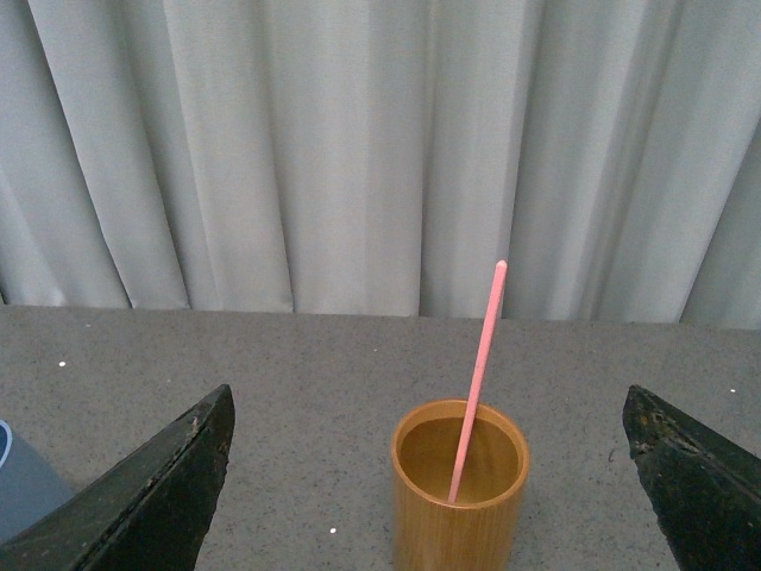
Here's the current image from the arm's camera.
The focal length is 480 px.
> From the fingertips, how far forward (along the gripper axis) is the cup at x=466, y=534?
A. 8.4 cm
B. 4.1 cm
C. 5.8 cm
A
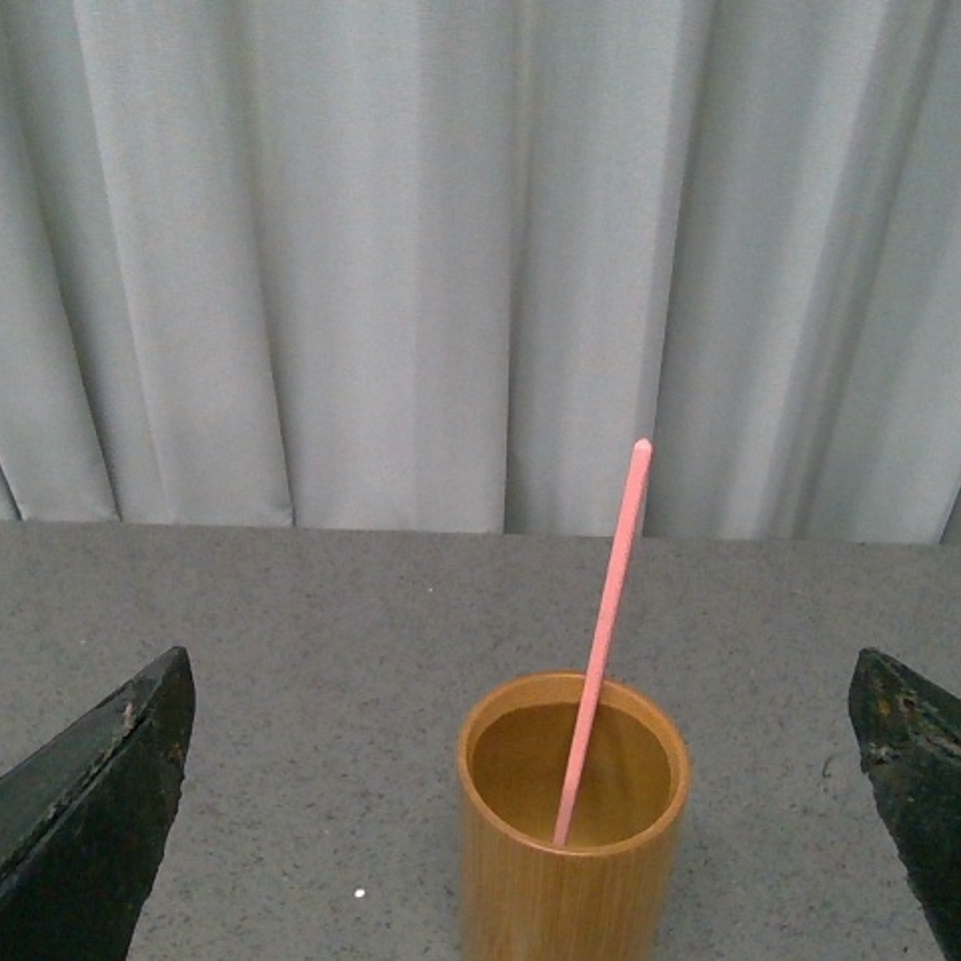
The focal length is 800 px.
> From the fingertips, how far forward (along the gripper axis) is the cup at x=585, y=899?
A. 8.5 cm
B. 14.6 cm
A
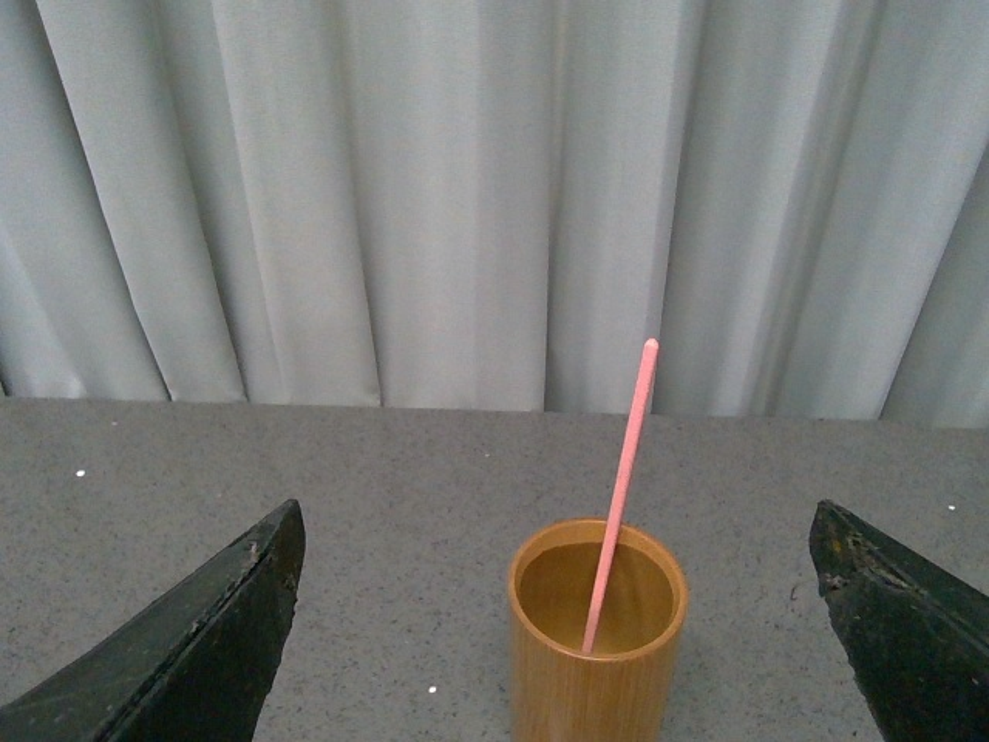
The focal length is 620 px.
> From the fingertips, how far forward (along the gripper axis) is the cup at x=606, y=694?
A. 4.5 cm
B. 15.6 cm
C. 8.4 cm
C
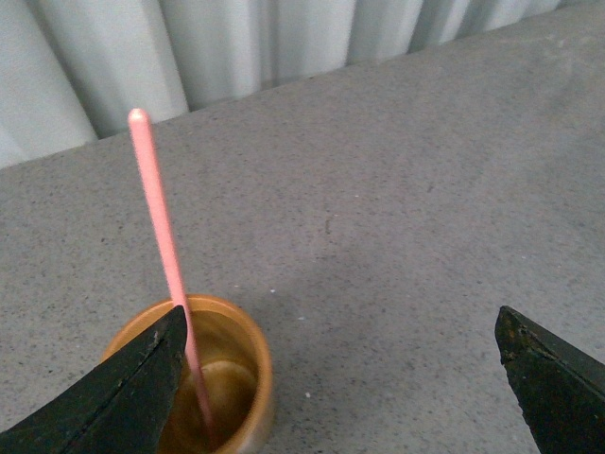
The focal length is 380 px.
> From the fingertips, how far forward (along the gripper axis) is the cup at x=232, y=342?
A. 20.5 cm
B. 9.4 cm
B
